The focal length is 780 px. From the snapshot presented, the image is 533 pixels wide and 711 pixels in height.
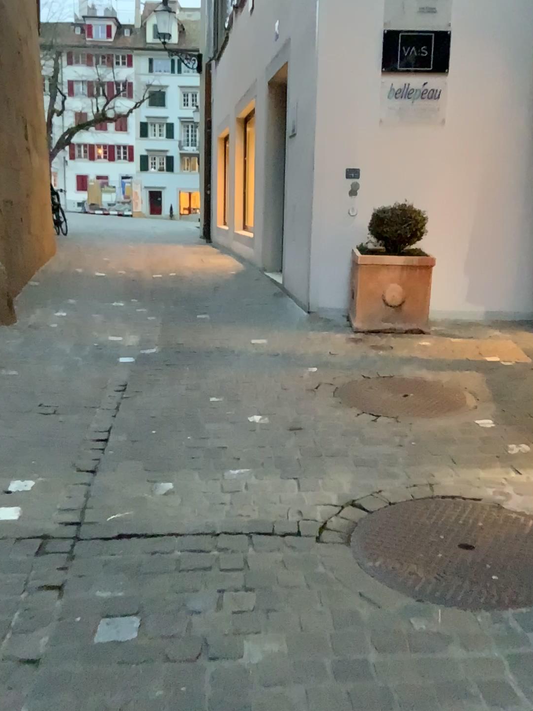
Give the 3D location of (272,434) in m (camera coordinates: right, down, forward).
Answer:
(0.03, 0.35, 3.52)

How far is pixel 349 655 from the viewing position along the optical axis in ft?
6.44

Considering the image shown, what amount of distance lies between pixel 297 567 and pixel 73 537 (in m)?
0.75

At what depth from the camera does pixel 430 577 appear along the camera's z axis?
2.33 metres

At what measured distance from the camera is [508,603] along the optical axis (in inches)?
85.9

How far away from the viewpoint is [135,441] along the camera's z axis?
3407mm

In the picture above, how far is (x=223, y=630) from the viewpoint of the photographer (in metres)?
2.08

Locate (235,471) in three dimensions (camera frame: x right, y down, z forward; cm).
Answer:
(-12, 46, 311)

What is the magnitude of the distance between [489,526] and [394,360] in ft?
7.07

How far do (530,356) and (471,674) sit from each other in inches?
126

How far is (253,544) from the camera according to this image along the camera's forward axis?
254 cm

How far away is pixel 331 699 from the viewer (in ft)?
5.91

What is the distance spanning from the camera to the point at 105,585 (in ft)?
7.56

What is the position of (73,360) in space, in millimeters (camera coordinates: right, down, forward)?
(-1158, 30, 4685)

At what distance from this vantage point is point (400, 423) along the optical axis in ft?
12.0
